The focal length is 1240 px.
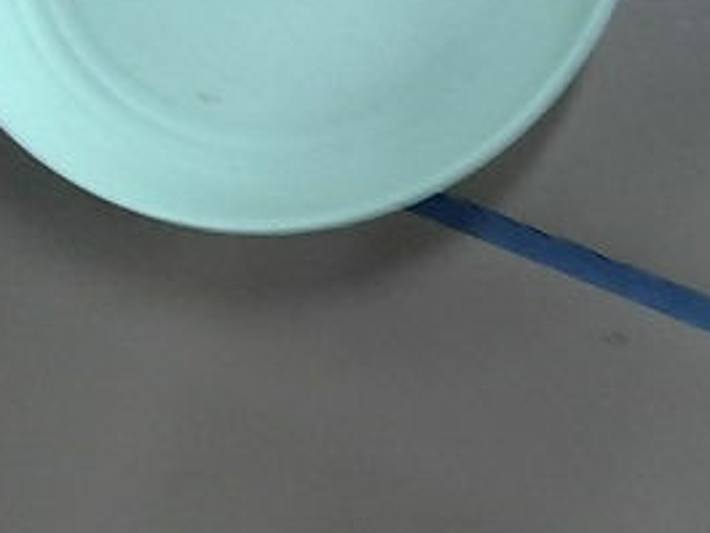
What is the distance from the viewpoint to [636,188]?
15.02 inches

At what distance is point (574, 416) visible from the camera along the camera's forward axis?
375 mm

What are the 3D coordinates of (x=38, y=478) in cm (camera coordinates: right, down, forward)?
(-10.2, 6.8, 40.0)

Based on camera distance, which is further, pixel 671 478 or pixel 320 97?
pixel 320 97

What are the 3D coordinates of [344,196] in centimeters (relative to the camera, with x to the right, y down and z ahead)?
(-0.3, -2.1, 37.8)

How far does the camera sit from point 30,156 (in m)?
0.42

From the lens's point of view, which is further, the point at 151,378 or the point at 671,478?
the point at 151,378

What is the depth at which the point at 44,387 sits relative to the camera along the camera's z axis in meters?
0.40

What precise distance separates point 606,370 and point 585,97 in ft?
0.28

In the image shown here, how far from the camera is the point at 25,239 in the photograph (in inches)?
16.26

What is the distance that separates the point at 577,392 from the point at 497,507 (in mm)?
43

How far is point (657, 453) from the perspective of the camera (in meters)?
0.37

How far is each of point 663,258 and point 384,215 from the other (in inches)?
3.44

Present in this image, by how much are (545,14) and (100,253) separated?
0.528ft

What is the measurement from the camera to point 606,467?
0.37 meters

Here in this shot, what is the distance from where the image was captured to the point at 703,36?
15.21 inches

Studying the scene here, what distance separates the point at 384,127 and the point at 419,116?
0.01 meters

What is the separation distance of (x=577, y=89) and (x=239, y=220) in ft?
0.37

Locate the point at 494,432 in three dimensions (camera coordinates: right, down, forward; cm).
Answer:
(4.3, 5.1, 37.8)

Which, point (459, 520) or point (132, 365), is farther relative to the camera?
point (132, 365)

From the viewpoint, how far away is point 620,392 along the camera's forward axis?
37.4 cm
